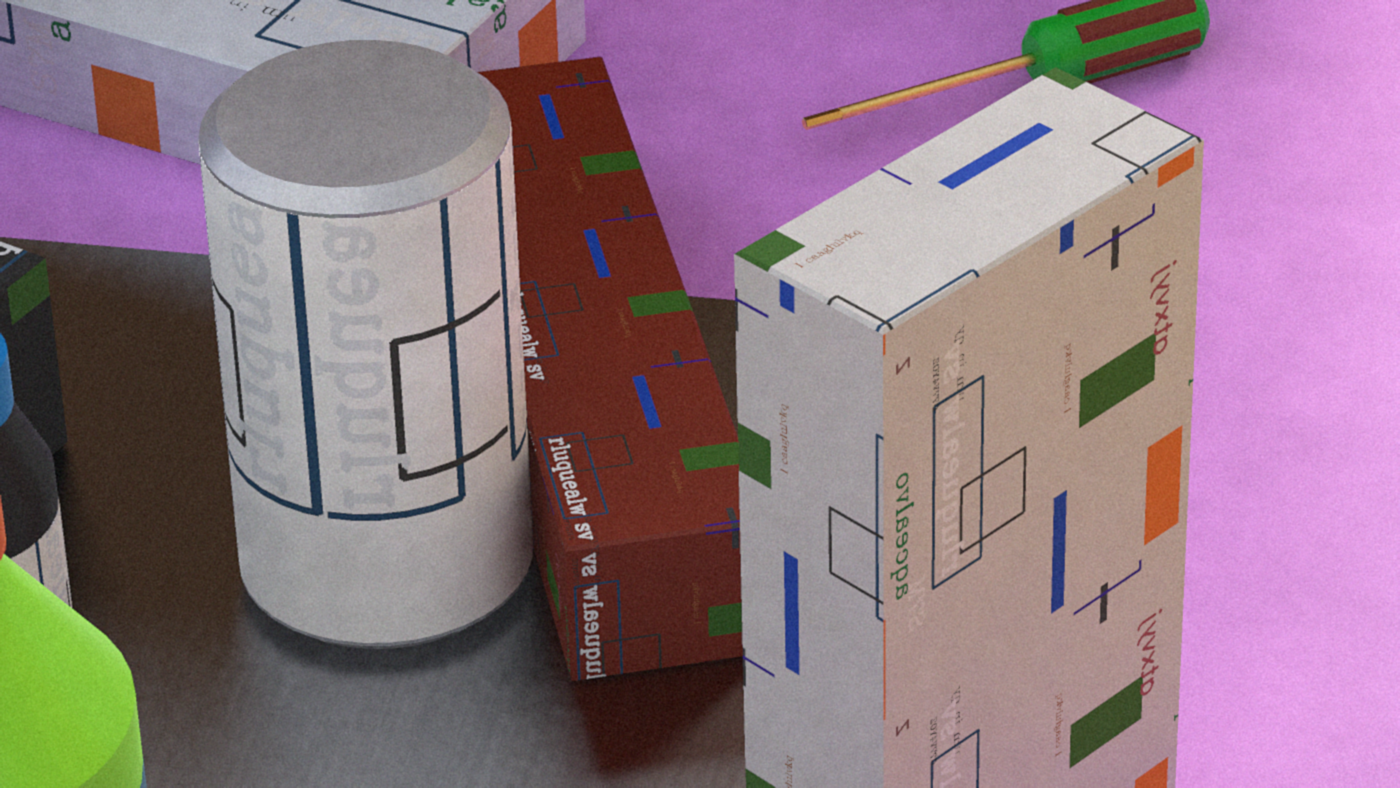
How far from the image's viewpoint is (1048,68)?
126.2 centimetres

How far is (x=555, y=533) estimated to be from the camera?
1073 millimetres

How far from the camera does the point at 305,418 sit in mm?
1053

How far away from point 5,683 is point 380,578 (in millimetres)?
210

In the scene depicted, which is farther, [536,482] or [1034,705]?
[536,482]

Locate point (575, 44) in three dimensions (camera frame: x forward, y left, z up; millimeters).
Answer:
(1292, 33, 91)

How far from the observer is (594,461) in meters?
1.084

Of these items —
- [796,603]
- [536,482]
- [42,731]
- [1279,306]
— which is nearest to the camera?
[42,731]

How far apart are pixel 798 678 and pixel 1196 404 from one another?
0.237 metres

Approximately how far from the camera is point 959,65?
4.212ft

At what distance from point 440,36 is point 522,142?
0.059m

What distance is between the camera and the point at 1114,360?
942mm

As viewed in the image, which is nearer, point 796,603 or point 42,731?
point 42,731

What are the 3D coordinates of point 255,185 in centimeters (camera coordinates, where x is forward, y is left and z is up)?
(102.6, 9.2, 4.3)

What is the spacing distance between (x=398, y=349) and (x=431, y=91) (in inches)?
2.20

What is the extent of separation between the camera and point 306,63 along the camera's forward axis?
1.060 m

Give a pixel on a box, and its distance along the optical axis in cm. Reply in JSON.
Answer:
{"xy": [616, 394], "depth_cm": 110.4}

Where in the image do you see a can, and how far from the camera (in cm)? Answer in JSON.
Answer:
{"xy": [370, 340], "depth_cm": 103.8}

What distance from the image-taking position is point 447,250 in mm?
1033
